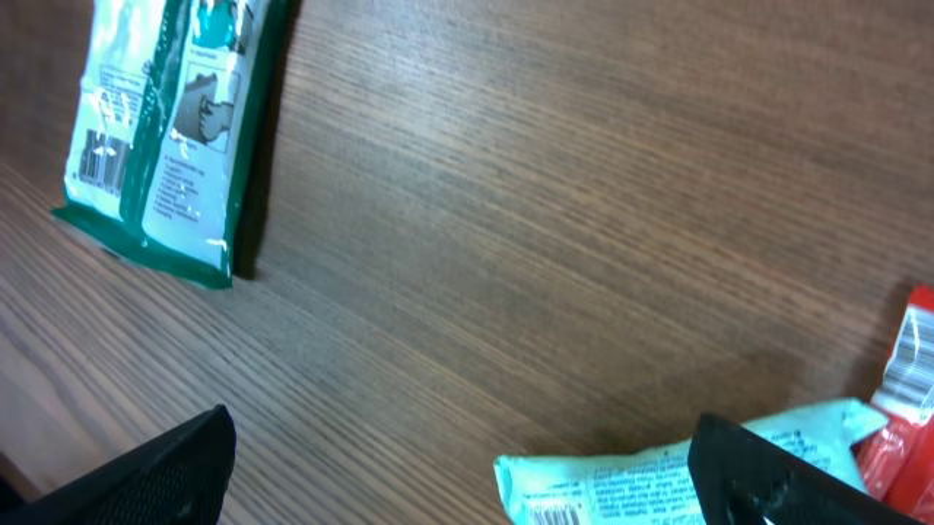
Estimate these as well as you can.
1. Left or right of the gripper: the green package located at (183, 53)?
Left.
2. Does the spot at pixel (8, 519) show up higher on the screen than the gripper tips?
No.
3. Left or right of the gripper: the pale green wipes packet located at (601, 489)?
Right.
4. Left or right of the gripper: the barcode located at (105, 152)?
Left.
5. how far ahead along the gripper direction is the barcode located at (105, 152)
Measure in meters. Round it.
0.20 m.
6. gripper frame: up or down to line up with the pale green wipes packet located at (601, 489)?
Down.
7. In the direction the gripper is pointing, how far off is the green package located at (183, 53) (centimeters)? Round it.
20 cm.
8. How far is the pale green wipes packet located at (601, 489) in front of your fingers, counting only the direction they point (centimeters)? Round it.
4 cm.
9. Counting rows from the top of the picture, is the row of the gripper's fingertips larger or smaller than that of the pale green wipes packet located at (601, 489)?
Smaller.
